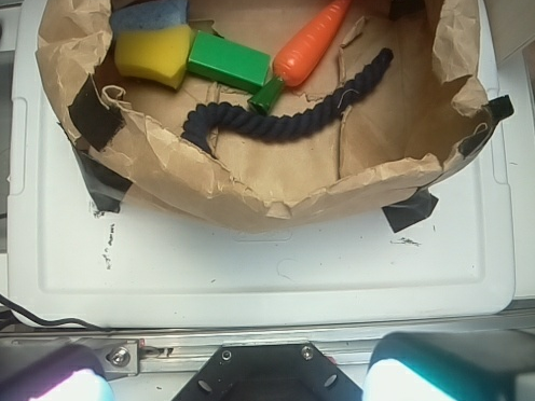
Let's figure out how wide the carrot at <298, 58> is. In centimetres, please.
I'd estimate 2.6 centimeters.
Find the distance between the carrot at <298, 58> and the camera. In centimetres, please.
Estimated at 27.0 centimeters.
